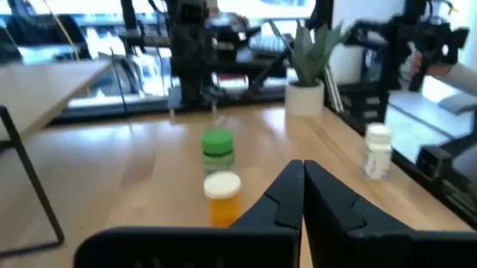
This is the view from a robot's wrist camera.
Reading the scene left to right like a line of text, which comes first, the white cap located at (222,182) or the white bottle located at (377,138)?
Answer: The white cap
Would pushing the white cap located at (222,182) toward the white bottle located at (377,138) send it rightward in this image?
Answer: Yes
